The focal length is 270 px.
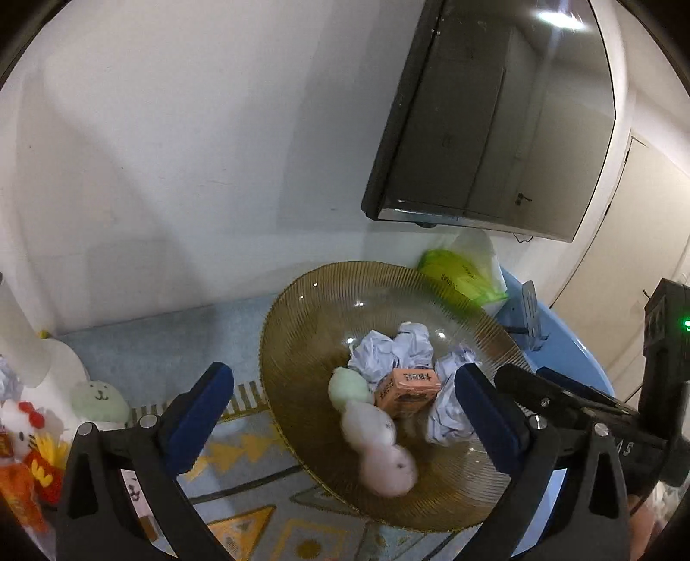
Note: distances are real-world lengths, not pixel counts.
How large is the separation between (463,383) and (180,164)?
0.254m

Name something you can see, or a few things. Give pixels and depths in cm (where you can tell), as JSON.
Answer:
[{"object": "three-ball plush skewer", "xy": [375, 432]}, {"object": "white wall", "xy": [194, 130], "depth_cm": 16.2}, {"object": "ribbed amber glass bowl", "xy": [302, 311]}]

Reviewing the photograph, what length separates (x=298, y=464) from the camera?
15.8 cm

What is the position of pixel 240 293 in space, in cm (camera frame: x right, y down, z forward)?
(-11.6, 0.0, 27.4)

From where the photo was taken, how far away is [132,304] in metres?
0.210

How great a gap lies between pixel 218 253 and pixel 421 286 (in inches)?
8.83

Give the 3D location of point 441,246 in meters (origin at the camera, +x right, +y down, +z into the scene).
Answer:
(0.150, -0.073, 0.394)

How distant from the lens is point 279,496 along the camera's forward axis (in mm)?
135

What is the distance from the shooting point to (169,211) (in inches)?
7.64

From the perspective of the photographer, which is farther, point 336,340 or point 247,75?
point 336,340

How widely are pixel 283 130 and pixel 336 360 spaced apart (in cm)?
21.5

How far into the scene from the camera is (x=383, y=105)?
211 millimetres

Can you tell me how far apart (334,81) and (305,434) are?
28.8cm

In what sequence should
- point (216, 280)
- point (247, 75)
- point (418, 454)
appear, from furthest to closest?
1. point (216, 280)
2. point (418, 454)
3. point (247, 75)

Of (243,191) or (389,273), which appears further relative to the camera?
(389,273)

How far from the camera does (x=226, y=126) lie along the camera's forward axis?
0.557 ft

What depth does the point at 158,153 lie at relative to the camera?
155 mm

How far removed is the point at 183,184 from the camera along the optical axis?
188 millimetres
